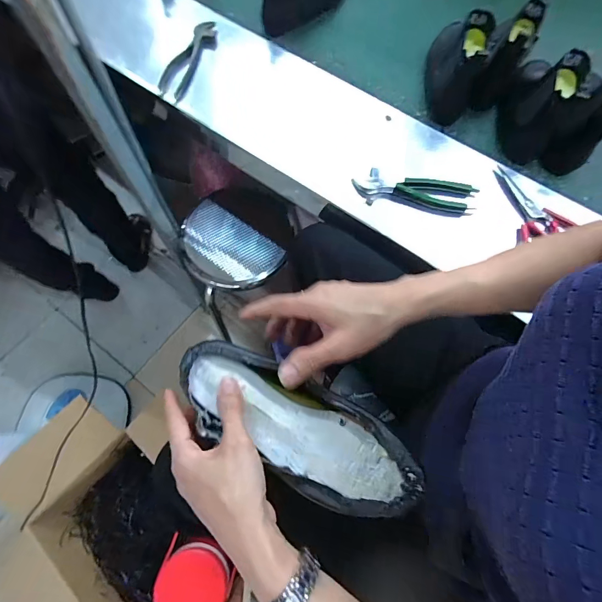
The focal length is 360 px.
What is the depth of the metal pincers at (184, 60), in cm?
64.7
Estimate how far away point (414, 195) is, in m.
0.544
